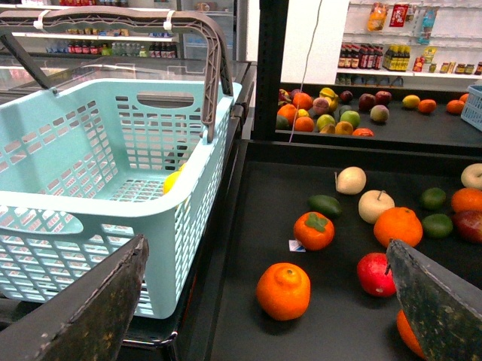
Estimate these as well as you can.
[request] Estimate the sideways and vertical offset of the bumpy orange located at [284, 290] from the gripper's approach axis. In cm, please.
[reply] right: 6.2 cm and down: 32.0 cm
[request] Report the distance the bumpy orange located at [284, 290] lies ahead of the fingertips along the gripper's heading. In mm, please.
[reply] 253 mm
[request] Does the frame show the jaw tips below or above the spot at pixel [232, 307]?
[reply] above
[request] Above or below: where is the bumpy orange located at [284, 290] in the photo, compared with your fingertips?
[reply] below
